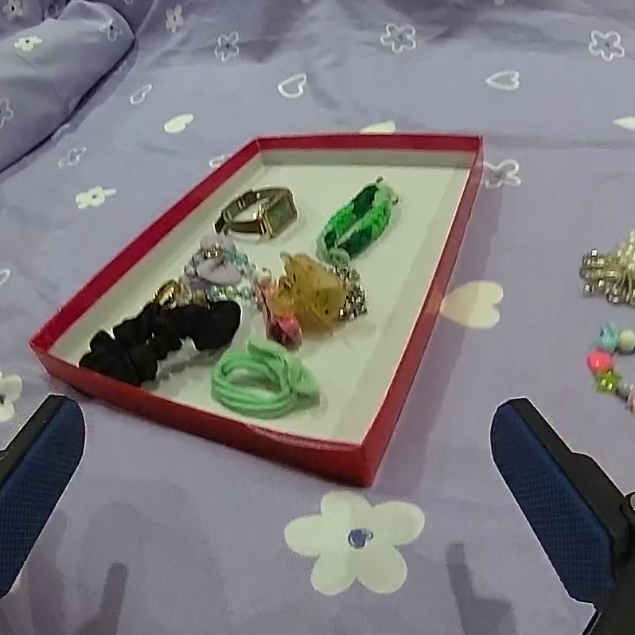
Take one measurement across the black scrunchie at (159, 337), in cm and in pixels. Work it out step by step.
Physical size ≈ 8.9 cm
Opposite edges: (90, 370), (235, 302)
Size in pixels = √((235 - 90)² + (370 - 302)²) = 160 px
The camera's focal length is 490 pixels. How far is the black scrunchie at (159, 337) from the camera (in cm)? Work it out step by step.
Depth = focal length · physical size / size in pixels = 490 · 8.9 / 160 = 27.3 cm
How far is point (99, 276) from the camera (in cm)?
31.3
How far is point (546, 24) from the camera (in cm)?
45.2
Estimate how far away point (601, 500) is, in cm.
6.5
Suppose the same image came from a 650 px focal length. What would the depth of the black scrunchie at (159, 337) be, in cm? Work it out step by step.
Depth = focal length · physical size / size in pixels = 650 · 8.9 / 160 = 36.2 cm
